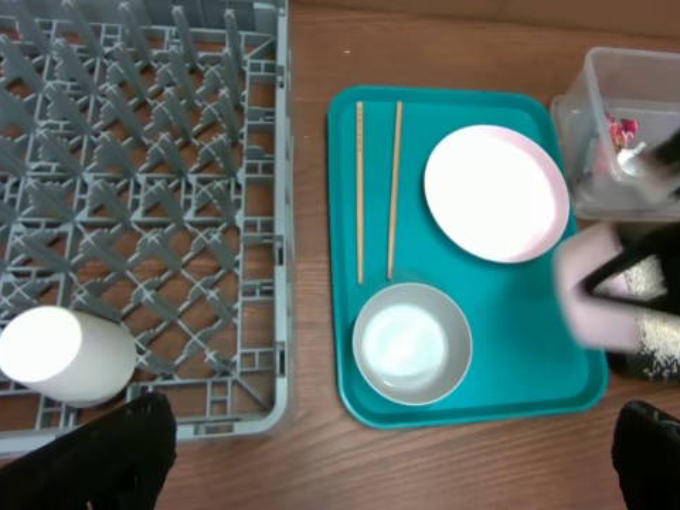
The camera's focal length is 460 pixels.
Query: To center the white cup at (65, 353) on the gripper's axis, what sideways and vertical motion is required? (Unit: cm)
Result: Left 24.1 cm, down 13.8 cm
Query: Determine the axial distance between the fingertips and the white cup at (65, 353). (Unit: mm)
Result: 196 mm
